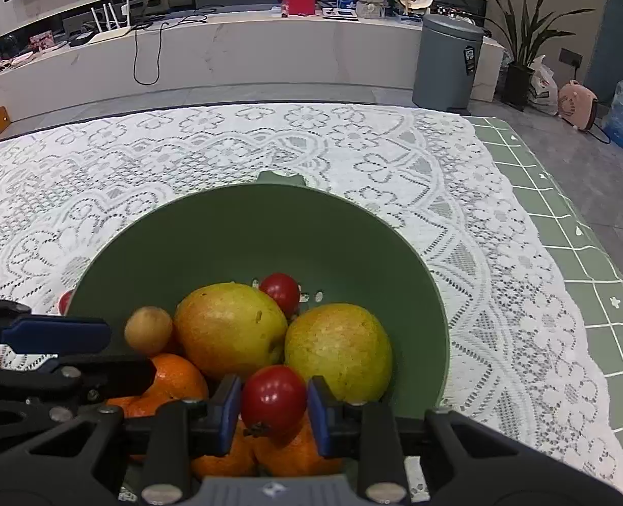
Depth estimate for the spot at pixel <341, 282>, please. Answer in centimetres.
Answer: 25.8 centimetres
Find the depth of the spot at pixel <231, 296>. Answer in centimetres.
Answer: 21.1 centimetres
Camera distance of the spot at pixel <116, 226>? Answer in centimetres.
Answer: 33.7 centimetres
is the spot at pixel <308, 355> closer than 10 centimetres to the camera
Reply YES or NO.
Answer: NO
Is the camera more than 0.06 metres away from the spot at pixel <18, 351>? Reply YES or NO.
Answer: YES
